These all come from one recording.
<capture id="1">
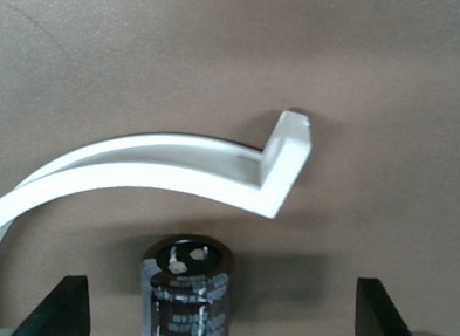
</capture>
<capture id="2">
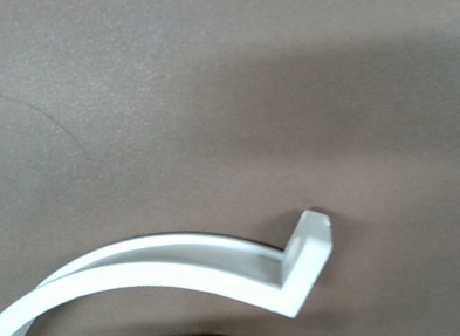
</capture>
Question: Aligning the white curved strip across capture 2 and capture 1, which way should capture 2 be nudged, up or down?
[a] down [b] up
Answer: [b]

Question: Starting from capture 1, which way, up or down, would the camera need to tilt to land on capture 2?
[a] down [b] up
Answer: [b]

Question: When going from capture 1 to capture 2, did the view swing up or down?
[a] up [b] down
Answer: [a]

